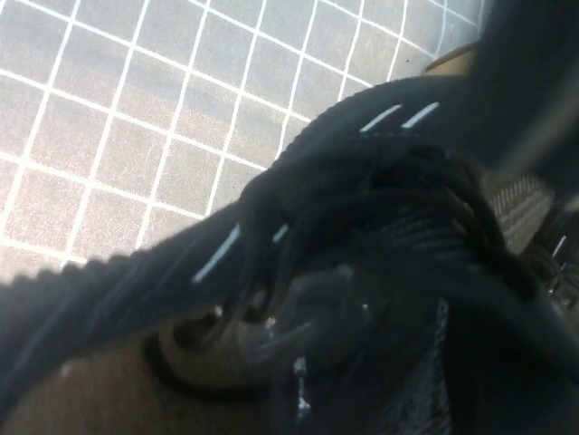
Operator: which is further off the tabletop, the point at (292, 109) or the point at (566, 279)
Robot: point at (566, 279)
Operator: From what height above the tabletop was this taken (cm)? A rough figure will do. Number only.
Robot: 36
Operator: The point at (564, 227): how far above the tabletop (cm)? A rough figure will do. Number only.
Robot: 6
